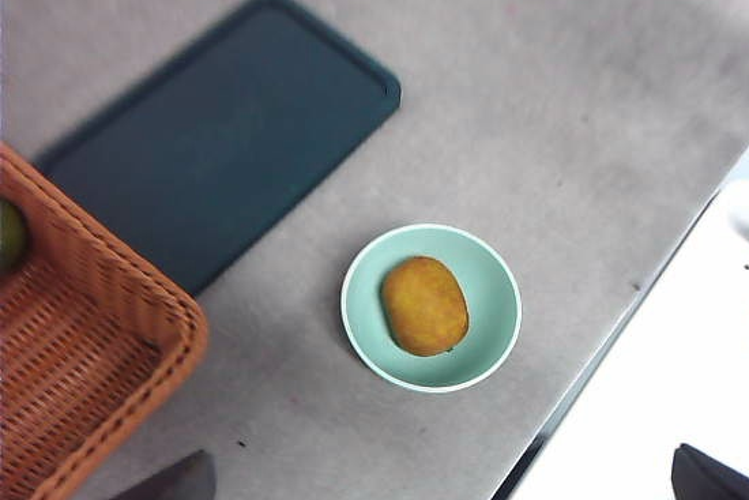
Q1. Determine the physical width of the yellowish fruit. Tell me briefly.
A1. That'd be about 0.058m.

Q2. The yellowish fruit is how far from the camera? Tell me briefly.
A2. That's 0.428m.

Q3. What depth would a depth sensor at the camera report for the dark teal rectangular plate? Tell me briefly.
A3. Looks like 0.497m.

